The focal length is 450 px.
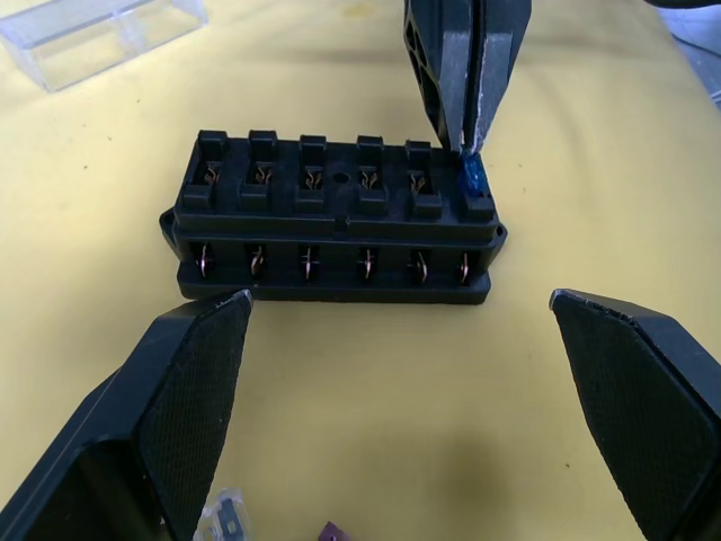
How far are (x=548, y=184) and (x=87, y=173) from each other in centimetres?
17.9

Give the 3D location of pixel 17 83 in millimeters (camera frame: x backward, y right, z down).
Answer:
(-198, -156, -84)

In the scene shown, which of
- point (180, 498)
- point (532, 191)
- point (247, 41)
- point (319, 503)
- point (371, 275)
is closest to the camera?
point (180, 498)

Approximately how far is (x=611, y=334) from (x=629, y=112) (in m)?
0.175

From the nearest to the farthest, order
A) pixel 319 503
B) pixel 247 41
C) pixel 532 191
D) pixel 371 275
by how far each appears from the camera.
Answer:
pixel 319 503, pixel 371 275, pixel 532 191, pixel 247 41

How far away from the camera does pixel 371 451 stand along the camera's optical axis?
0.111 metres

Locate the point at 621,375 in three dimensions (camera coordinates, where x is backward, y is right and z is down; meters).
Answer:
(-0.075, 0.044, 0.018)

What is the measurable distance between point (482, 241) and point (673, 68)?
19.2 cm

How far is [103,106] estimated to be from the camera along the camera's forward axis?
0.192 m

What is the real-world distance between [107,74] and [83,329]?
0.139 metres

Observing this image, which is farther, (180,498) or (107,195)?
(107,195)

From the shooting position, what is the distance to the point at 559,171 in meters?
0.178

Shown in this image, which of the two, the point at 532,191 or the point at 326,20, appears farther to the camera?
the point at 326,20

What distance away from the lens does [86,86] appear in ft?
0.655

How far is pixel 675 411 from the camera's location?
6.3cm

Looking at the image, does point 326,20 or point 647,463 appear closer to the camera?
point 647,463

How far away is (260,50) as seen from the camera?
223 millimetres

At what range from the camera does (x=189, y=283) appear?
0.428ft

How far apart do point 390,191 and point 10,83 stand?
0.191 metres

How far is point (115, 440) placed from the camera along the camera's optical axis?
0.178ft

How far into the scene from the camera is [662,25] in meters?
0.259

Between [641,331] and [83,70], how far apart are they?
24.6 cm

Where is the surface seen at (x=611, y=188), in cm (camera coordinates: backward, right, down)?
(-17.3, 9.9, -3.2)
